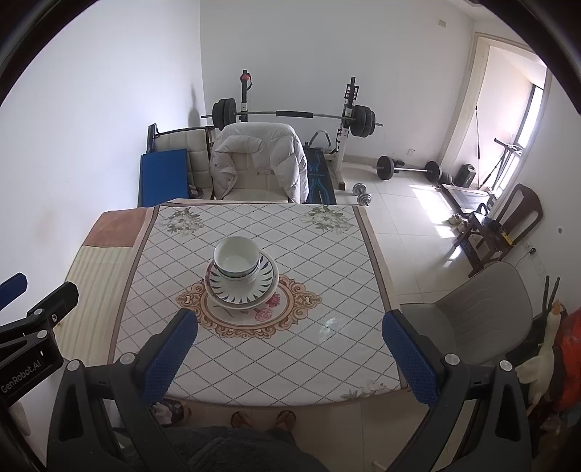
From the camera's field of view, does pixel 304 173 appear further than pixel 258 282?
Yes

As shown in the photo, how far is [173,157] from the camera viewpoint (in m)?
1.153

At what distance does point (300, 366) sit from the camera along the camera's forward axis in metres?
0.488

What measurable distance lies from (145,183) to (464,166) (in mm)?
3656

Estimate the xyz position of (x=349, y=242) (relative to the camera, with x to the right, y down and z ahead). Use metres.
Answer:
(0.209, -0.013, 0.750)

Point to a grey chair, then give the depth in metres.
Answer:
[476,312], 0.686 metres

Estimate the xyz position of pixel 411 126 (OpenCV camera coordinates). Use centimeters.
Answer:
(148.5, -145.7, 212.9)

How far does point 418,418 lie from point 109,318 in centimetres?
148.3

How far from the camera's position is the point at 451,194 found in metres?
2.221

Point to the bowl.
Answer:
(236, 256)

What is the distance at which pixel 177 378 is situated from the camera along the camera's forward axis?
1.430 ft

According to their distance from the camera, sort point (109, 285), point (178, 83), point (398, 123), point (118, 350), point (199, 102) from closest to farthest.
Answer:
point (118, 350) < point (109, 285) < point (178, 83) < point (199, 102) < point (398, 123)

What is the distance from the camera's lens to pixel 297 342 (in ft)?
1.734

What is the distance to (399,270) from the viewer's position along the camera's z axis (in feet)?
5.141

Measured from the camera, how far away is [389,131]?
2.224 meters

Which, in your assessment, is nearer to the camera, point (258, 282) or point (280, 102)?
point (258, 282)

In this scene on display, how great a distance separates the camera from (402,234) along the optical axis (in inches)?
71.44

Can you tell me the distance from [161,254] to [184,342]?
0.692m

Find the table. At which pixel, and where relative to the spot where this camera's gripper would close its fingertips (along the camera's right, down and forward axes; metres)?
[254, 348], offset (-0.087, 0.217, 0.382)

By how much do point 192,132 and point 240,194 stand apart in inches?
20.02
